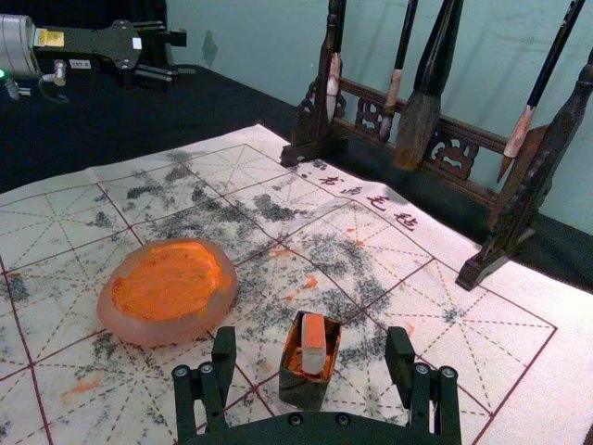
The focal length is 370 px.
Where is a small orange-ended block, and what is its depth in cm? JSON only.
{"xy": [313, 347], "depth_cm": 15.9}
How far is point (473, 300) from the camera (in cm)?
28.4
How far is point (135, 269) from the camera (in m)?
0.275
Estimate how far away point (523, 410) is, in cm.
21.3
